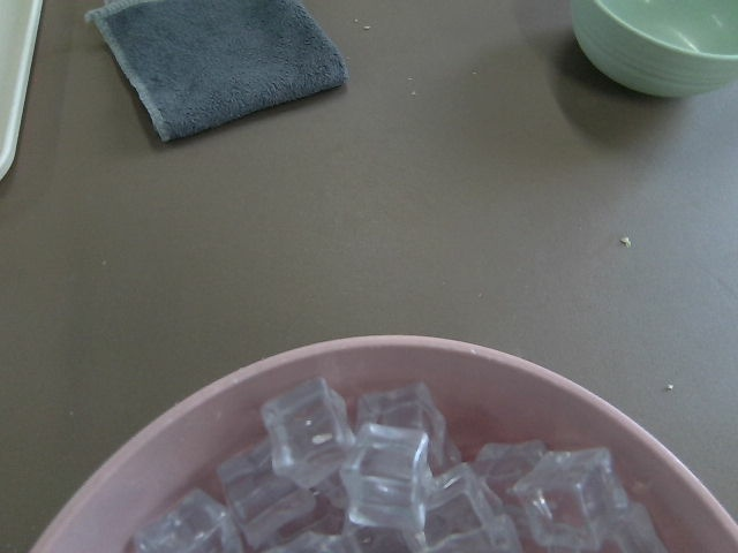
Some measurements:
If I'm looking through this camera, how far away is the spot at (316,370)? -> 16.6 centimetres
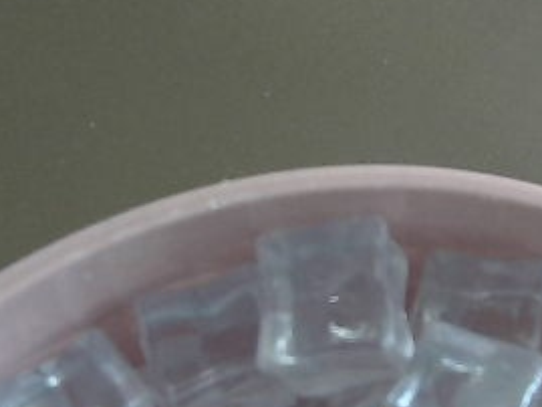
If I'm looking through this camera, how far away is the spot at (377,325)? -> 15.5 centimetres
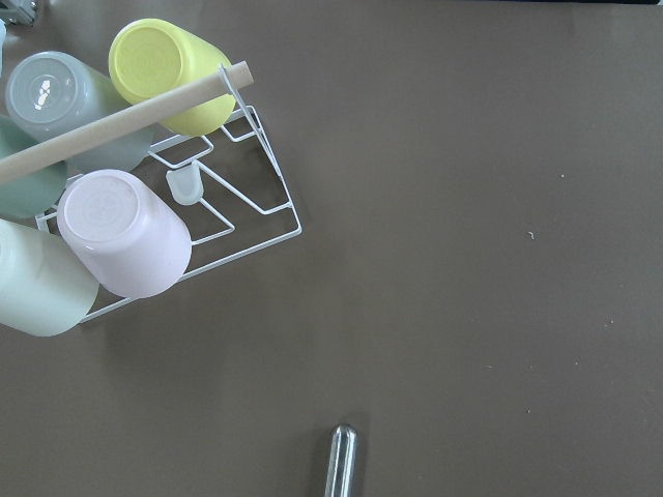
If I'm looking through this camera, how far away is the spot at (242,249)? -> 44.3 centimetres
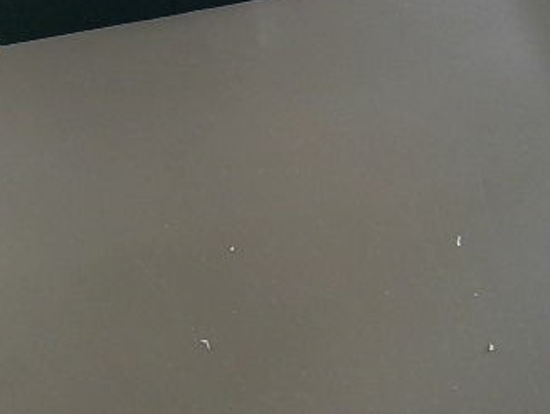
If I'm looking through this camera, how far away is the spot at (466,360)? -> 48.1 centimetres
